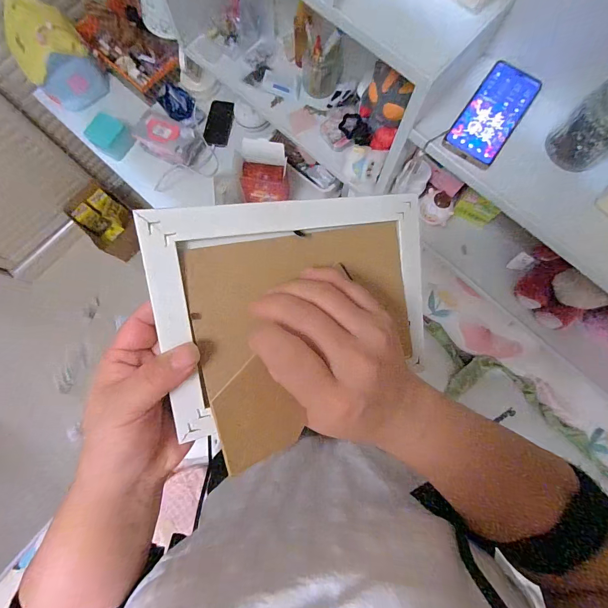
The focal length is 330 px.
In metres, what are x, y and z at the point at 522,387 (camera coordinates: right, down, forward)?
(0.695, 0.264, 1.057)

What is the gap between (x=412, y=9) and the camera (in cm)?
45.3

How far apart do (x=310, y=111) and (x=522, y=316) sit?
697 mm

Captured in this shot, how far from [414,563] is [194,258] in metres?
0.204

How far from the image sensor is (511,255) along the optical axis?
71.8 cm

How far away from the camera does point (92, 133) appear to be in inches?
45.55

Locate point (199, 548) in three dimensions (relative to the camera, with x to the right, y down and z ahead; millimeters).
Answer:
(-69, 162, 220)

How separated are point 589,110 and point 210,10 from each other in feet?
2.851

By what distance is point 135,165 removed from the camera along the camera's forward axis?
1.195 metres

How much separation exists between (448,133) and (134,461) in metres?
0.556

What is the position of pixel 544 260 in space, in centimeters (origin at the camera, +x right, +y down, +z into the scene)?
(48.4, -8.8, 67.0)

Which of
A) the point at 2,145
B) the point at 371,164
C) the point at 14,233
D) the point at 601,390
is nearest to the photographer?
the point at 371,164

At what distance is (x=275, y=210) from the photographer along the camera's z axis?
0.213 metres

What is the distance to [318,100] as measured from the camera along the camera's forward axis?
2.636 ft

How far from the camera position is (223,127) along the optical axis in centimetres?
119.2

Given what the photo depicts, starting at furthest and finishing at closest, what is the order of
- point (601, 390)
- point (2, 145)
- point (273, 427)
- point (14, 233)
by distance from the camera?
point (14, 233)
point (2, 145)
point (601, 390)
point (273, 427)

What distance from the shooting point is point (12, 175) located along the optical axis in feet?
5.294

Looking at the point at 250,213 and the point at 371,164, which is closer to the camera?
the point at 250,213

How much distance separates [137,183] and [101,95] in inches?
16.81

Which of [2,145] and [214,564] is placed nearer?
[214,564]

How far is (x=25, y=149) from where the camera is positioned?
1580mm

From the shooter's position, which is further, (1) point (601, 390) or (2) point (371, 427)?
(1) point (601, 390)

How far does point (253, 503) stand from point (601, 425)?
1.175 metres
